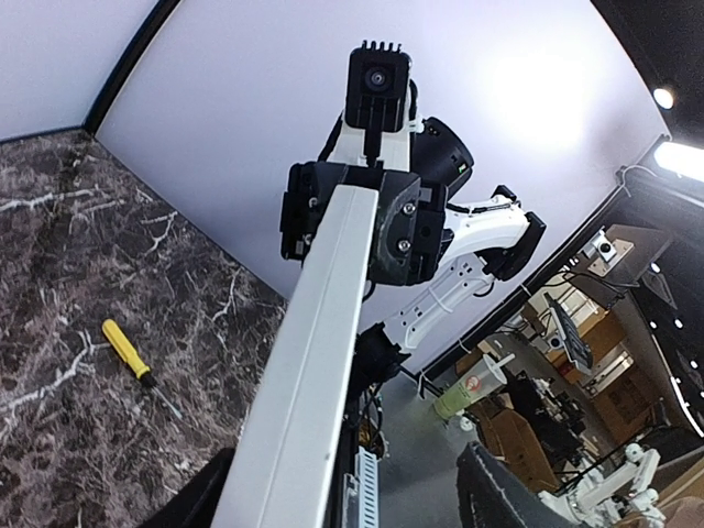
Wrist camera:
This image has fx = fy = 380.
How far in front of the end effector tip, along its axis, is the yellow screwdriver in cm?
24.7 cm
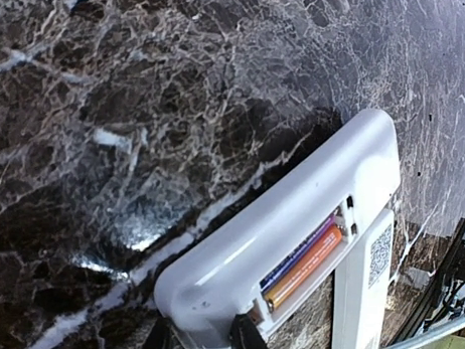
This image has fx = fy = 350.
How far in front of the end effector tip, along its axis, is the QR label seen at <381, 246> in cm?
6.0 cm
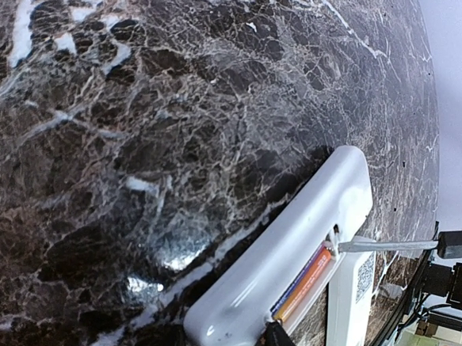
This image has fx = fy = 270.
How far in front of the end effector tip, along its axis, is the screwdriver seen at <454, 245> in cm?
0.6 cm
